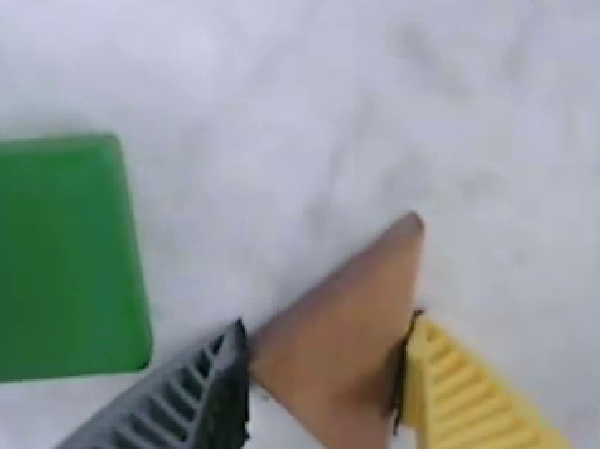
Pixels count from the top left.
Looking through the camera, the surface at <199, 50> is about 105 millimeters away.
The surface at <274, 255> is at a depth of 116 millimeters.
In camera coordinates, the surface at <208, 267> has a depth of 117 millimeters.
The camera is separated from the surface at <168, 52> by 105 millimeters.
The surface at <333, 408> is at a depth of 118 millimeters.
